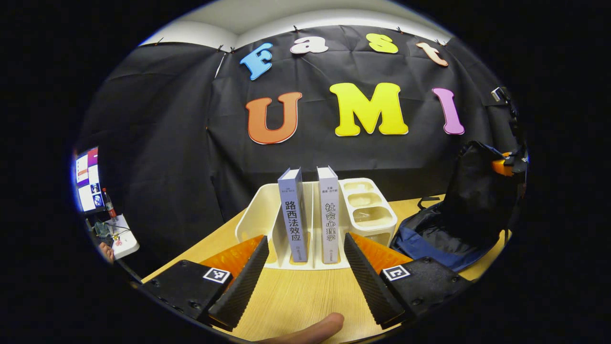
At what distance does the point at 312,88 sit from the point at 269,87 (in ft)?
0.749

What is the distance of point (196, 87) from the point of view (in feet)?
1.864

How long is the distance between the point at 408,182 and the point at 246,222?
678 millimetres

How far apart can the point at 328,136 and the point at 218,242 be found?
641 mm

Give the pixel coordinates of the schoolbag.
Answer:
(469, 205)

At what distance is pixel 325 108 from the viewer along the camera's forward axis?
0.627m

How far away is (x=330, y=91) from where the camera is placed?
605mm

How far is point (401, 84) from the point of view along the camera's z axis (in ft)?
1.621

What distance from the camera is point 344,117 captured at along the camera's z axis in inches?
24.14

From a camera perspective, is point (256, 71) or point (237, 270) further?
point (256, 71)

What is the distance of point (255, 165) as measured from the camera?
723 millimetres

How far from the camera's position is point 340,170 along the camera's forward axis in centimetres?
64.6

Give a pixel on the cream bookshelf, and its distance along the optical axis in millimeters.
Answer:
(260,218), 402 millimeters

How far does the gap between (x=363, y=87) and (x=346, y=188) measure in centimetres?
54.5

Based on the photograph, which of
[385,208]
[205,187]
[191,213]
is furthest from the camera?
[205,187]

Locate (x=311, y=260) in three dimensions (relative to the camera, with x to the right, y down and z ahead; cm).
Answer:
(1.7, 24.3, 32.0)

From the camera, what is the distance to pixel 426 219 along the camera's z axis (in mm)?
307

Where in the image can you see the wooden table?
(296,296)

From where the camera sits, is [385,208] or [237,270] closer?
[237,270]

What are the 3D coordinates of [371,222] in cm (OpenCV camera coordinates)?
(14.6, 12.1, 29.6)
